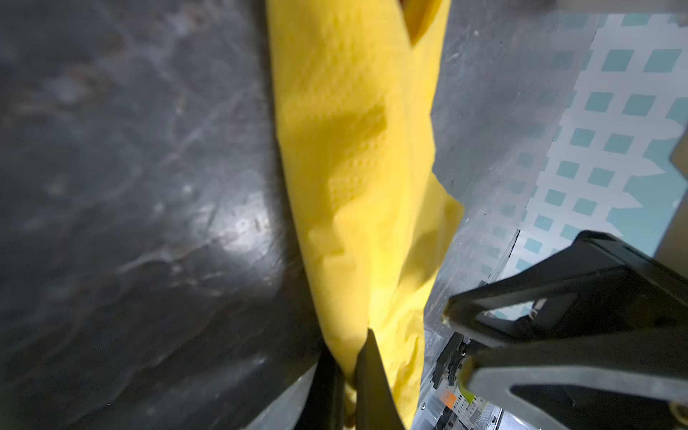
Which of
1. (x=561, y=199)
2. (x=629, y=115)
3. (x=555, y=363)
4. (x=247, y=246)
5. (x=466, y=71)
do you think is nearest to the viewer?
(x=247, y=246)

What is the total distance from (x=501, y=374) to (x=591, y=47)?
0.59 meters

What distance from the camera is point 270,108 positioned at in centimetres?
4.8

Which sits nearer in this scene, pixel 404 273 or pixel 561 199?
pixel 404 273

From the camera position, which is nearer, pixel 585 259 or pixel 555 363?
pixel 555 363

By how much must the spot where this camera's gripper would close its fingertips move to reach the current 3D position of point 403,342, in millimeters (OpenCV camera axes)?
(29, 13, 28)

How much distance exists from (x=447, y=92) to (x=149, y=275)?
0.352 feet

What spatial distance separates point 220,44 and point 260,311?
5.7cm

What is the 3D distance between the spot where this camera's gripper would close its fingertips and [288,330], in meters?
0.03

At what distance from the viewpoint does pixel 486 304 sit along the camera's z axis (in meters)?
0.11

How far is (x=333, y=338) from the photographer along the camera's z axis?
67mm

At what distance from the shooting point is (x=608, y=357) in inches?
3.07

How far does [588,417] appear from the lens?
0.326 ft

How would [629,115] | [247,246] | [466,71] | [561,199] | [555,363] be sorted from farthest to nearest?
1. [561,199]
2. [629,115]
3. [466,71]
4. [555,363]
5. [247,246]

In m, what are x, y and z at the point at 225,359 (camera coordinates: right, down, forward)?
(-0.031, 0.036, 0.061)

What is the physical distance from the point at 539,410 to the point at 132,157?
14.3 cm

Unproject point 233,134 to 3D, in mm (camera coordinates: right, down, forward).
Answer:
(-21, -13, 44)

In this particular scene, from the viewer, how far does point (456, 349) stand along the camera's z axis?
356 mm

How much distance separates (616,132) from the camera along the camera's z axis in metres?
0.43

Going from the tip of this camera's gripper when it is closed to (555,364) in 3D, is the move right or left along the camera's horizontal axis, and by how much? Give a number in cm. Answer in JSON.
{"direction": "right", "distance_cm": 7.0}

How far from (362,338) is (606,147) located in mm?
614

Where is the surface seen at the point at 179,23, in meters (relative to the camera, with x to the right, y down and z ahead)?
(-0.024, -0.025, 0.034)

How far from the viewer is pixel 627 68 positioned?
39.8 cm

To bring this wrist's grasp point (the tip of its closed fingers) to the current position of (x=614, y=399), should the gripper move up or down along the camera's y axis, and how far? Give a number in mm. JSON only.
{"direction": "down", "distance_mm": 19}

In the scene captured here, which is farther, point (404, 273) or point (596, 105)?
point (596, 105)

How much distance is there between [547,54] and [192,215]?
0.27m

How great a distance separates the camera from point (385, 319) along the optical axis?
3.94 inches
